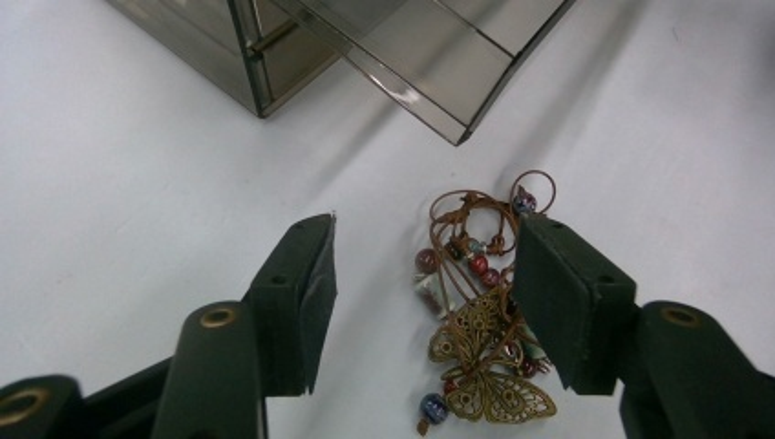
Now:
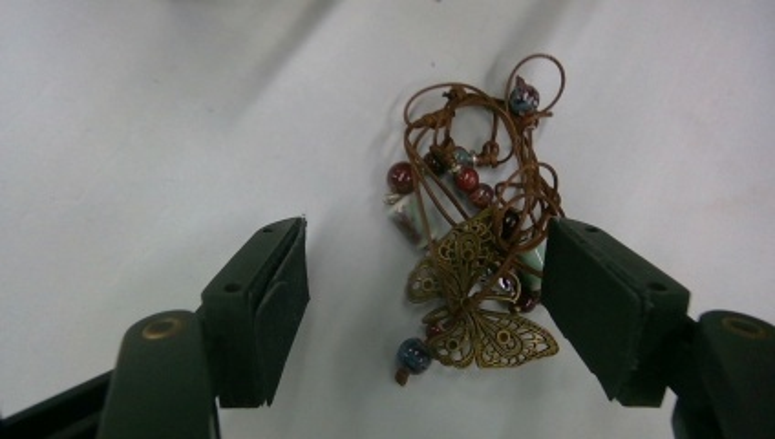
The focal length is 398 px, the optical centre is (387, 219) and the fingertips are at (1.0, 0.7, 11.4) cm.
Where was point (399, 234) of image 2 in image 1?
[423, 305]
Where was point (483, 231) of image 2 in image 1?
[491, 306]
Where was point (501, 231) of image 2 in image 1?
[506, 307]
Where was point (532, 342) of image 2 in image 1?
[533, 403]
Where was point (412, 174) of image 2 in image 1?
[435, 258]
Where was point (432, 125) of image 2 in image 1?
[451, 221]
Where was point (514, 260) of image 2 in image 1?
[517, 331]
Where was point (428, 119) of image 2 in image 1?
[448, 217]
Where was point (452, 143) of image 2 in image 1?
[467, 235]
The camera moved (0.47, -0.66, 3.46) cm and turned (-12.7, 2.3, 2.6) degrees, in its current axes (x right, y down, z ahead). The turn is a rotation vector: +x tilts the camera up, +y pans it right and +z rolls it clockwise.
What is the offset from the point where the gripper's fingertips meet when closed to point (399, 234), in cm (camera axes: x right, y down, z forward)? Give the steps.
Same point in image 1: (423, 305)
Lens distortion: small
Corrected for the turn = (423, 305) rotated by (12.7, -2.3, -2.6) degrees = (408, 214)
Parallax in y = 214 − 234 = -20 px
Pixels from centre = 214 − 219 = -5 px
Depth = (focal length × move down − pixels from centre × move ahead) / parallax = (398 × (-0.66) − (-5) × 3.46) / (-20) = (-262.68 − (-17.3)) / (-20) = -245.38 / (-20) = 12.3 cm
Right of the camera = (x − centre x) × depth / focal length = (399 − 387) × 12.3 / 398 = 0.4 cm
Down from the camera = (y − centre y) × depth / focal length = (234 − 219) × 12.3 / 398 = 0.5 cm
Offset = (right, down, depth) − fingertips = (0.4, 0.5, 12.3) − (1.0, 0.7, 11.4) = (-0.6, -0.2, 0.9) cm
If I closed now, would that point be between the fingertips? maybe
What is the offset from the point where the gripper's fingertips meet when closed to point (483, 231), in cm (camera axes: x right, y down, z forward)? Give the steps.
Same point in image 1: (491, 306)
Lens distortion: small
Corrected for the turn = (491, 306) rotated by (12.7, -2.3, -2.6) degrees = (474, 212)
Parallax in y = 212 − 231 = -19 px
Pixels from centre = 212 − 219 = -7 px
Depth = (focal length × move down − pixels from centre × move ahead) / parallax = (398 × (-0.66) − (-7) × 3.46) / (-19) = (-262.68 − (-24.22)) / (-19) = -238.46 / (-19) = 12.6 cm
Right of the camera = (x − centre x) × depth / focal length = (483 − 387) × 12.6 / 398 = 3.0 cm
Down from the camera = (y − centre y) × depth / focal length = (231 − 219) × 12.6 / 398 = 0.4 cm
Offset = (right, down, depth) − fingertips = (3.0, 0.4, 12.6) − (1.0, 0.7, 11.4) = (2.0, -0.3, 1.2) cm
If I closed now, would that point be between the fingertips? maybe
